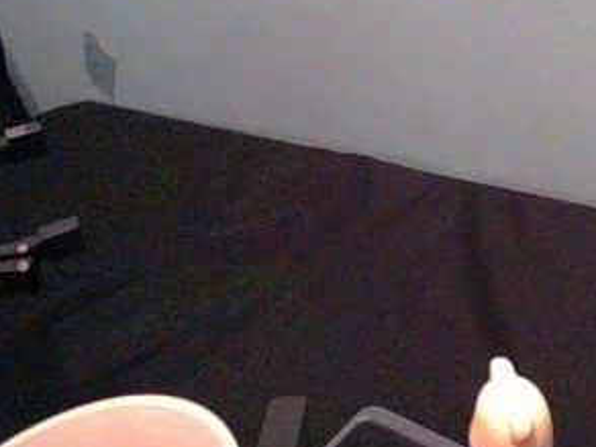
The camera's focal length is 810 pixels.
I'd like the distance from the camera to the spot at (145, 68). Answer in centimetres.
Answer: Depth: 80.2 cm.
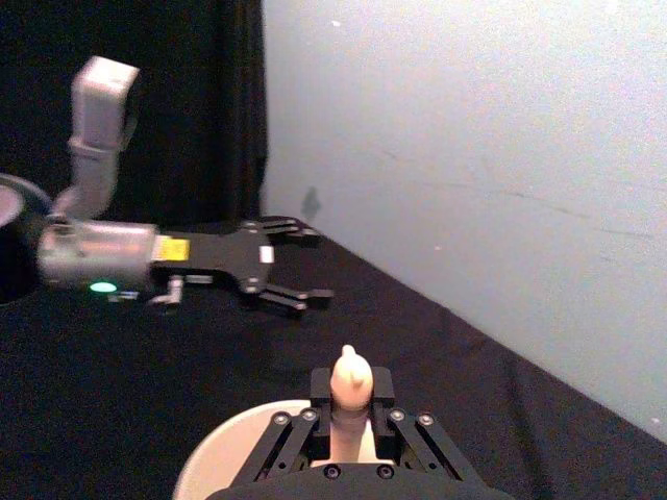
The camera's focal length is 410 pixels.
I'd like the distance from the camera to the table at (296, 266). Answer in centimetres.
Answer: Depth: 66.4 cm.
